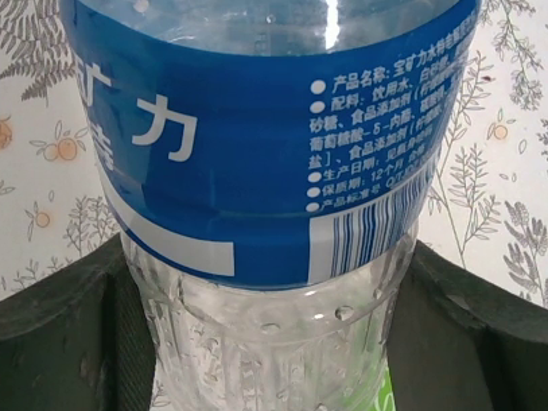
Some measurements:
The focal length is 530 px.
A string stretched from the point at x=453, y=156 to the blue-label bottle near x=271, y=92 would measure 254 millimeters.
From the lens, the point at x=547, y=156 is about 291 millimeters away.
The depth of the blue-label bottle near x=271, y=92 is 60 millimeters.
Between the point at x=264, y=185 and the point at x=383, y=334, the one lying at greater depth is the point at x=383, y=334.
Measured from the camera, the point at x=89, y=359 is 89 millimeters away.
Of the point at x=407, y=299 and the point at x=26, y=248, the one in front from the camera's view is the point at x=407, y=299.
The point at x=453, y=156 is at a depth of 293 millimeters.
